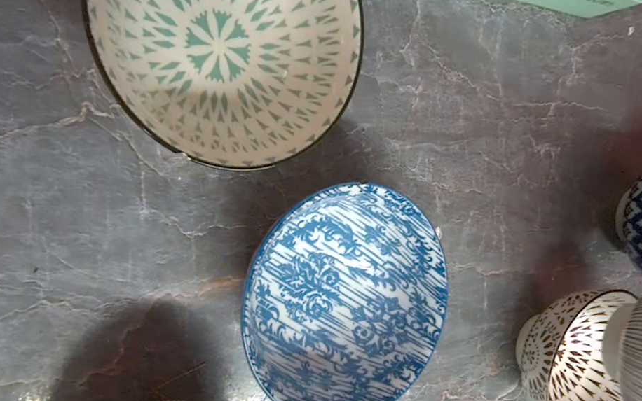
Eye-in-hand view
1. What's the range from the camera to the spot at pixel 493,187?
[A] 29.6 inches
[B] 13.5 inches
B
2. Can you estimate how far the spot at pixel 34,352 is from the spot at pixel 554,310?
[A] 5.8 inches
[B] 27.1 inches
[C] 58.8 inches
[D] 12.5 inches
D
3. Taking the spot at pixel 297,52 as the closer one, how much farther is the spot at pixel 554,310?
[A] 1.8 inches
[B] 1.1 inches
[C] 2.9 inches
C
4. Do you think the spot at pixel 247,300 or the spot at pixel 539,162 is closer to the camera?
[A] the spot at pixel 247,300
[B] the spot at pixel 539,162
A
